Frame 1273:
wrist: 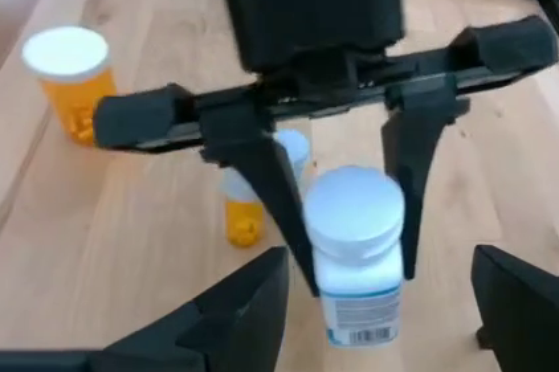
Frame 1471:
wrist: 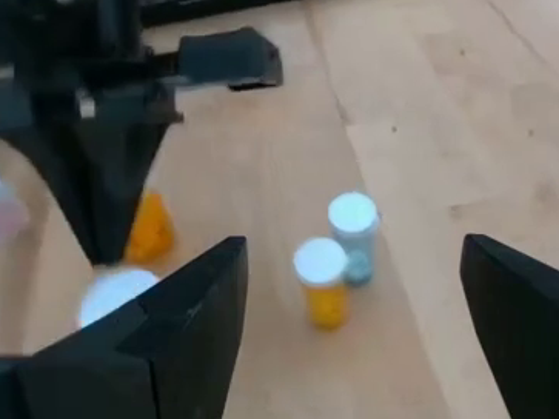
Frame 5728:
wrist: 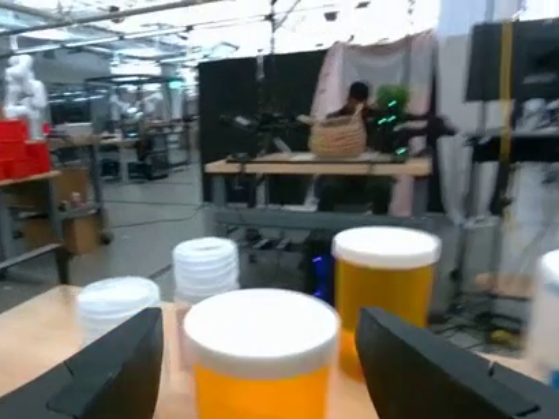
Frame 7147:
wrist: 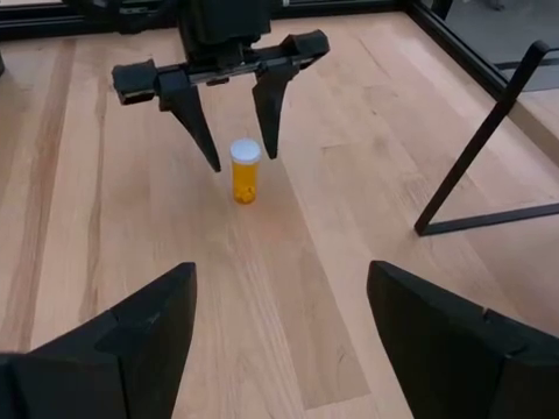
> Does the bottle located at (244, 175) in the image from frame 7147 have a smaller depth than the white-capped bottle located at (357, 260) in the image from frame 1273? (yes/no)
No
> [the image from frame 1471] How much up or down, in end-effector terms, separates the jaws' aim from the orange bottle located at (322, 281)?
Down 8.1 cm
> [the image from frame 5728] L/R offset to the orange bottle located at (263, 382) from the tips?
Right 0.2 cm
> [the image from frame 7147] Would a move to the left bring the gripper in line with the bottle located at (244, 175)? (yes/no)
Yes
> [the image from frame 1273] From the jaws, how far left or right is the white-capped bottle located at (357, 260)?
Left 0.4 cm
